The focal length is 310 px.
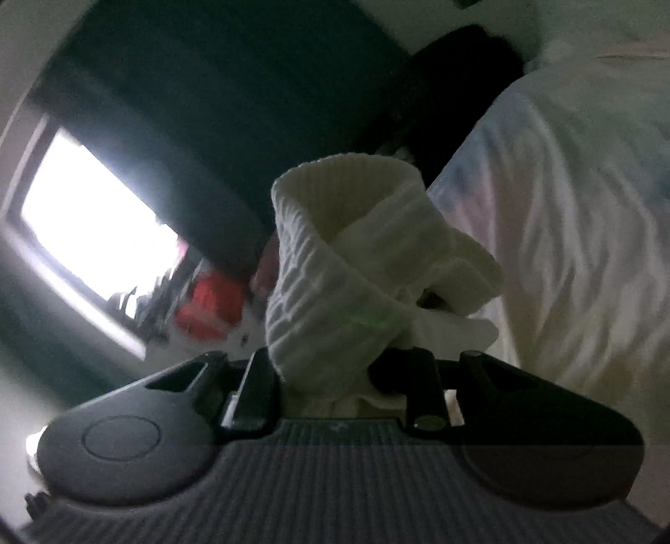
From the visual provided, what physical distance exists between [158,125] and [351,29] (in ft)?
3.807

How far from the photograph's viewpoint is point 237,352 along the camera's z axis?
1288mm

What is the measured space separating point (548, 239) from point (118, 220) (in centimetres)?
194.4

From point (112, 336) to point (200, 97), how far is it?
1.508 meters

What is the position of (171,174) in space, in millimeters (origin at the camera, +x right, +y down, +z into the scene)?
(-837, -434, 1331)

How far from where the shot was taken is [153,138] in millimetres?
1258

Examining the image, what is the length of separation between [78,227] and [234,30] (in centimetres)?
145.6

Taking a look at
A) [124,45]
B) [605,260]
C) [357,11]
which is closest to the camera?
[605,260]

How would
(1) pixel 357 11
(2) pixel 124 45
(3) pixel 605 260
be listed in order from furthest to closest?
(1) pixel 357 11
(2) pixel 124 45
(3) pixel 605 260

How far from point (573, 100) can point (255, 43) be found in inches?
58.51

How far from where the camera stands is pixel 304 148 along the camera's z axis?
148.6 cm

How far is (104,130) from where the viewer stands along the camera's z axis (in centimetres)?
115.7

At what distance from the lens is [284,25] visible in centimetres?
128.2

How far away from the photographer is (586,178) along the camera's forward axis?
33.5 cm

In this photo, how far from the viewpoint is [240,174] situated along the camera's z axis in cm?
143.1

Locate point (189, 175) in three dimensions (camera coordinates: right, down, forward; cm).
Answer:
(-74.4, -42.6, 135.9)

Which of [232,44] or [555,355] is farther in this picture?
[232,44]

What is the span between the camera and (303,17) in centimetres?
129.5

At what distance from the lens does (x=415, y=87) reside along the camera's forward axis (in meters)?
1.299

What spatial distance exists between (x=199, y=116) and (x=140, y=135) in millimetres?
331

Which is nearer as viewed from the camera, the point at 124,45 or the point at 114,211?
the point at 124,45

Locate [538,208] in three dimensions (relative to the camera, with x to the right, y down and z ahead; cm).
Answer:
(29.3, -7.9, 38.8)
